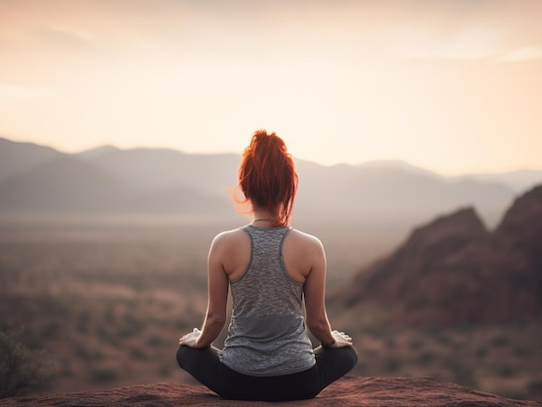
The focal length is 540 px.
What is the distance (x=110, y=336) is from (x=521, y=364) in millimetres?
10874

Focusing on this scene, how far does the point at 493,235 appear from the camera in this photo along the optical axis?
701 inches

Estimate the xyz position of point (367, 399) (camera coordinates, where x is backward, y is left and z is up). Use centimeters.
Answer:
(-381, -68, -137)

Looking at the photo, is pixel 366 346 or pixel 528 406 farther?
pixel 366 346

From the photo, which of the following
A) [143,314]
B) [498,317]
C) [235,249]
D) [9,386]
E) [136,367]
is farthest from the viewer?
[143,314]

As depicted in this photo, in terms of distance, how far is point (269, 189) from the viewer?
335cm

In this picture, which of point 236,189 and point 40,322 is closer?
point 236,189

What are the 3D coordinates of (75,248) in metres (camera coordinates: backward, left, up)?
(-51.58, 18.62, -4.28)

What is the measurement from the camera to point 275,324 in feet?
11.3

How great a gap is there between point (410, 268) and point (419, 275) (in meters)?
0.81

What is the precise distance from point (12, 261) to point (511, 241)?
111ft

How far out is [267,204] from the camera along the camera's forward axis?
341 cm

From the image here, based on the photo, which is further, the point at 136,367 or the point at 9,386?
the point at 136,367

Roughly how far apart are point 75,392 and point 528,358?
466 inches

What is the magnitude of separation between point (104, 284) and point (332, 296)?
13.0 metres

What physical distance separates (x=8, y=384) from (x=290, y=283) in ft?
15.7

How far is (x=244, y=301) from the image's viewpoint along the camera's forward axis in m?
3.43

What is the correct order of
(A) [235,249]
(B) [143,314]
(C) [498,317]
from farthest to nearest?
(B) [143,314]
(C) [498,317]
(A) [235,249]

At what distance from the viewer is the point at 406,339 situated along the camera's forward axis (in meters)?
15.1

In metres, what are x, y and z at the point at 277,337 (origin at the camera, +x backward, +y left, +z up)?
(-3.44, -0.04, -0.84)

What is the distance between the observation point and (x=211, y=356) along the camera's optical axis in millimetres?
3677

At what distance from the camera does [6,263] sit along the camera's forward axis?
37.4 m

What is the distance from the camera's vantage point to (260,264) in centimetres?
336
